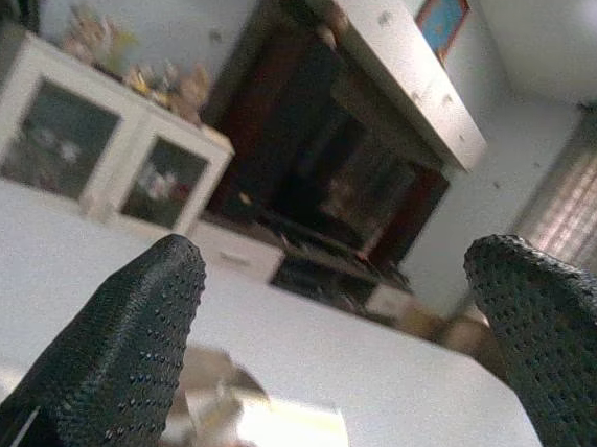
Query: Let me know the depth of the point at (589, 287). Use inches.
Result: 2.8in
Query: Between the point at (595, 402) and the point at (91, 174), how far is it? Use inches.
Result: 48.9in
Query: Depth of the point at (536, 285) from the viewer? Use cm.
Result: 7.8cm
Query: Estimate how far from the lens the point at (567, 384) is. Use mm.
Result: 68mm
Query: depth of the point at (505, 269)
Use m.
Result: 0.087m
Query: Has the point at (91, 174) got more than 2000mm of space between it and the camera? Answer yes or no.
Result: No
